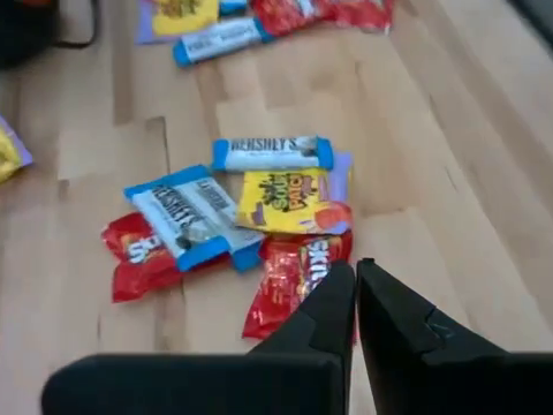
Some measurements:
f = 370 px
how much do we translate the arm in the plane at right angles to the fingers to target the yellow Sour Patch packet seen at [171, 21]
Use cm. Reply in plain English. Approximately 16 centimetres to the left and 11 centimetres up.
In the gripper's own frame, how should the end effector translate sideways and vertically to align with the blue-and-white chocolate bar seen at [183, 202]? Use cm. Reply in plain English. In the end effector's frame, pointing the fingers straight at the blue-and-white chocolate bar seen at [183, 202] calls for a shift of 11 centimetres to the left and 3 centimetres down.
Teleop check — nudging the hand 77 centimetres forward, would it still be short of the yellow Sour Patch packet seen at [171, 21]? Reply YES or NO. NO.
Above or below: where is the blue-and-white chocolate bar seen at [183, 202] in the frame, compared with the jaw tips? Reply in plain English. In the frame, the blue-and-white chocolate bar seen at [183, 202] is above the jaw tips.
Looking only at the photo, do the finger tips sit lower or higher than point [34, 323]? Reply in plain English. The finger tips are higher in the photo.
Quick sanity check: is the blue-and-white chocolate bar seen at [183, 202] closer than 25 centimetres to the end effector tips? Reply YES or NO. YES.
